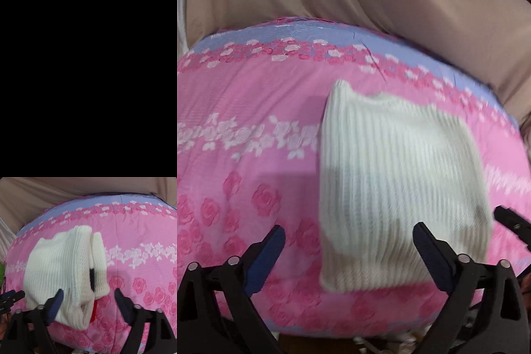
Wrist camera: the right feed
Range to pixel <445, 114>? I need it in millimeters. I'd estimate 216 millimeters.
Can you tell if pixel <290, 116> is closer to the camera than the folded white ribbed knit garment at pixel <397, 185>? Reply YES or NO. NO.
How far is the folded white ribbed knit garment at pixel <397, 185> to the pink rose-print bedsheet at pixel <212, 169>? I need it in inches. The distance is about 8.8 inches.
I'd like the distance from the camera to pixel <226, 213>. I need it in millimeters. Roughly 149 millimeters from the viewpoint.
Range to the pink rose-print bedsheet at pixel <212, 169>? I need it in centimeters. I'd estimate 15.9 centimeters.
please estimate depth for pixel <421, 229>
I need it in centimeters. That's 10.1 centimeters.
